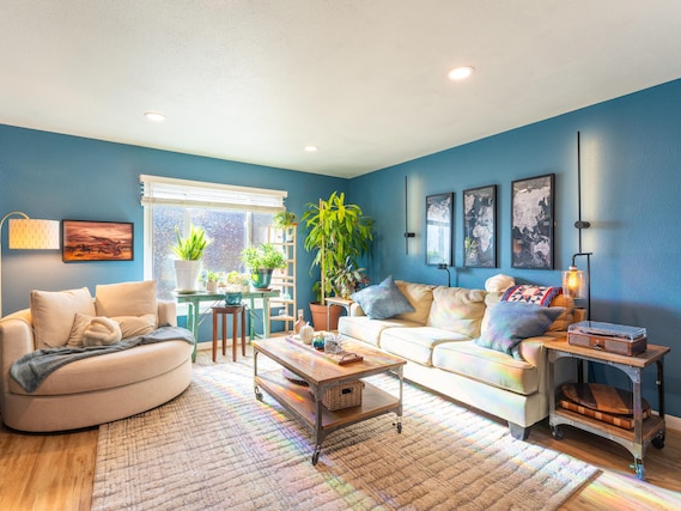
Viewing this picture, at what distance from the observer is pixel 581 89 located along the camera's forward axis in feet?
8.71

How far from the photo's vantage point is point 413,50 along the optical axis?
2.14 meters

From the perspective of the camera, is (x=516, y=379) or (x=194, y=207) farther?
(x=194, y=207)

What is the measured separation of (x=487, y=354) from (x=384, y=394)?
2.65 ft

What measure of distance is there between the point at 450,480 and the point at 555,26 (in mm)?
2488

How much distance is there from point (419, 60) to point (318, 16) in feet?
2.44

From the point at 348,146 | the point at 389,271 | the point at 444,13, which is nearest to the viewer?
the point at 444,13

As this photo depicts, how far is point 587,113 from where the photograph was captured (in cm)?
298

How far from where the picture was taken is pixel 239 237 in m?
4.90

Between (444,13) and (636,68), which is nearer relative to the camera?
(444,13)

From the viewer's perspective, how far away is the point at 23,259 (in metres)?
3.52

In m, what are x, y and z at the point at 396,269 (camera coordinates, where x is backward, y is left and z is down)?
(-4.94, -0.77, 0.20)

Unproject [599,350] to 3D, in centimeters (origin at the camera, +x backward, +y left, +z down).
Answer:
(-224, -160, 58)

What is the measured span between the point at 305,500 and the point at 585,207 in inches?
118

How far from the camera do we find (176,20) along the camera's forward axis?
1857mm

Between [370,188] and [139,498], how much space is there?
448 cm

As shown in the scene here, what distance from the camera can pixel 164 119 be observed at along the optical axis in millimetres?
3251

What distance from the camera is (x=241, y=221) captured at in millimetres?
4902

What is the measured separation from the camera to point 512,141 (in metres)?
3.54

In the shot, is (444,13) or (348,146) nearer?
(444,13)

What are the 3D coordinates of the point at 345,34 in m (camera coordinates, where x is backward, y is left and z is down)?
(-1.97, -0.03, -1.22)

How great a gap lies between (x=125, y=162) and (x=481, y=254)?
13.3 ft

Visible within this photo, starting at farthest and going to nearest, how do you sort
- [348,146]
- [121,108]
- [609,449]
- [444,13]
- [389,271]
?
[389,271]
[348,146]
[121,108]
[609,449]
[444,13]
